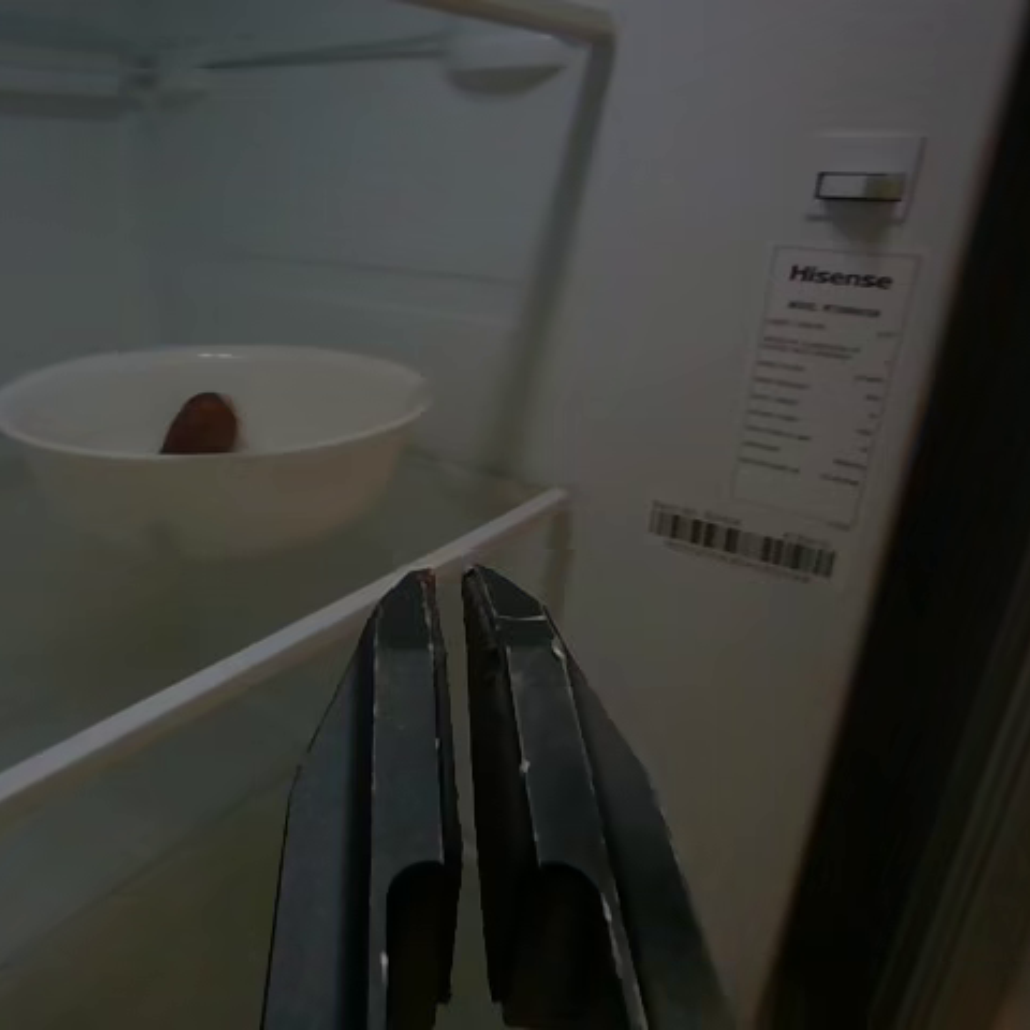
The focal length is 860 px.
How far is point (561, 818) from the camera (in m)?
0.069
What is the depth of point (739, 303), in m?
0.286
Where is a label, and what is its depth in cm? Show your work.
Position in the image: (818, 380)
Edge pixels: (793, 510), (847, 253)
Size in the image = sqrt((847 - 793)**2 + (510 - 253)**2) = 263 px
True size ~ 8.8 cm
Distance from the camera = focal length * true size / size in the image = 860 * 8.8 / 263 = 28.8 cm
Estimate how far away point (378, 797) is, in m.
0.070
